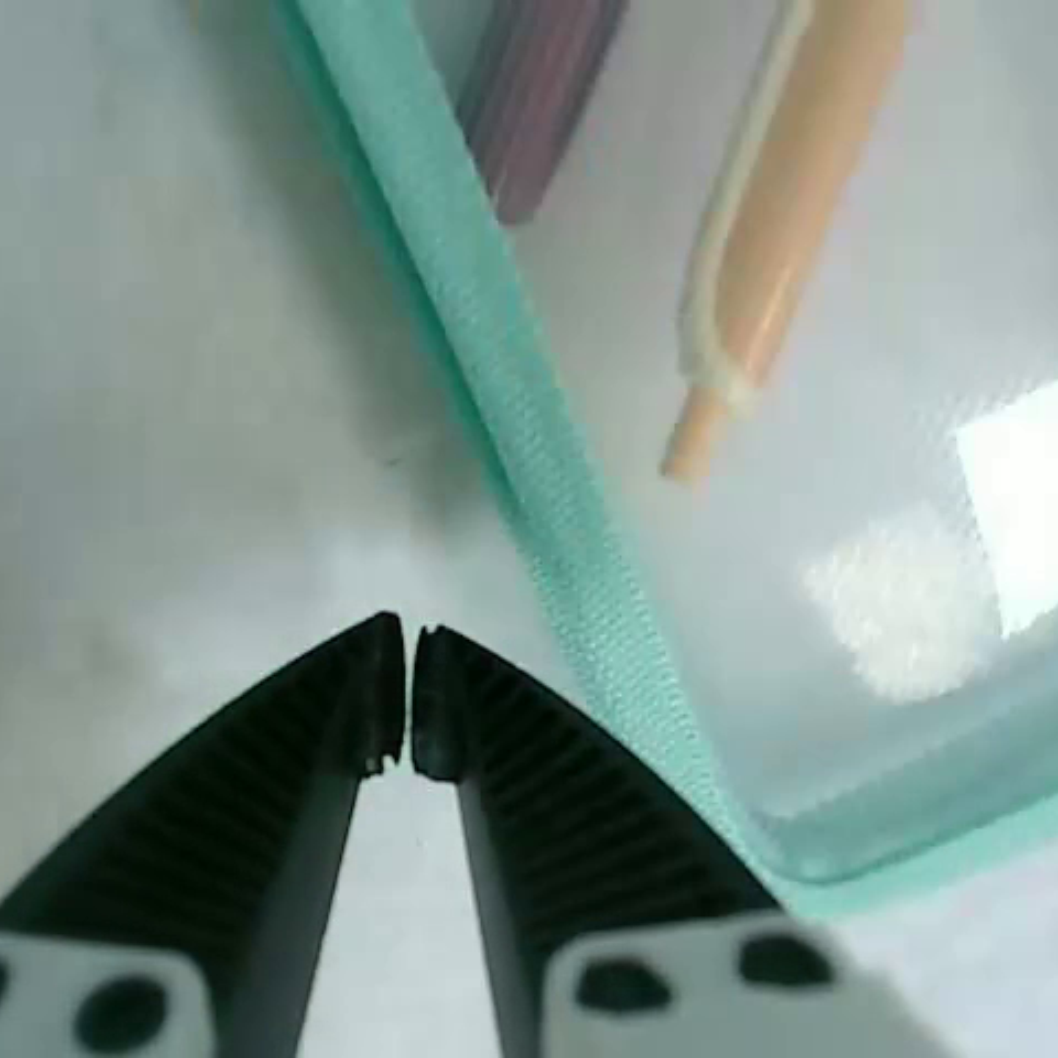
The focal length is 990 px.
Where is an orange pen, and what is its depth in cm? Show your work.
Location: (799, 179)
Opposite edges: (709, 208), (818, 250)
Size in the image = sqrt((818 - 709)**2 + (250 - 208)**2) = 117 px
Physical size ~ 1.9 cm
Depth = focal length * physical size / size in the image = 990 * 1.9 / 117 = 16.1 cm
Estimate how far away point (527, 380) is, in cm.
13.4
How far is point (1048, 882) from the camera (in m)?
0.184
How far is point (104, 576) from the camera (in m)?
0.155
